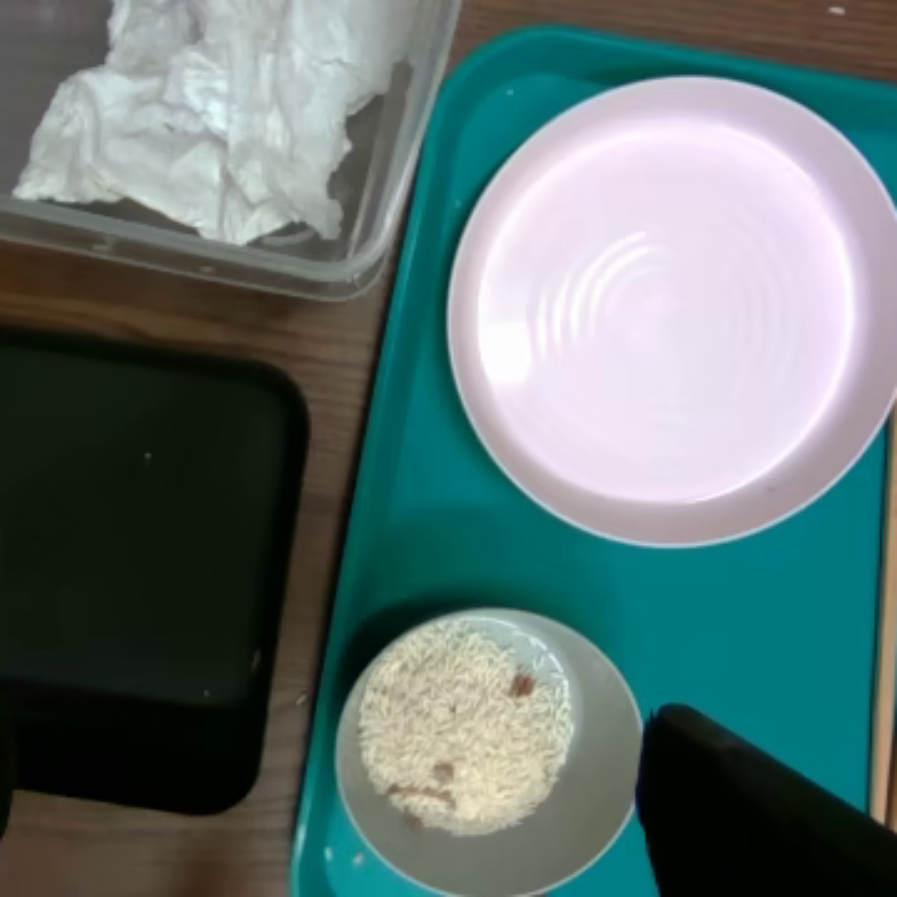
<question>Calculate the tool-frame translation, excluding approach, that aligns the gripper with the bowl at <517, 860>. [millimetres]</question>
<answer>right: 78 / down: 226</answer>
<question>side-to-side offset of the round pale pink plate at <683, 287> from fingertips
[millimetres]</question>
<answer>right: 147</answer>
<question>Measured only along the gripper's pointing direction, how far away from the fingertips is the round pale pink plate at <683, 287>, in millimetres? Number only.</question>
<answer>260</answer>
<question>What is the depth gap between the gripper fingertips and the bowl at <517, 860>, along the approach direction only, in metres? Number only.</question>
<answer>0.154</answer>
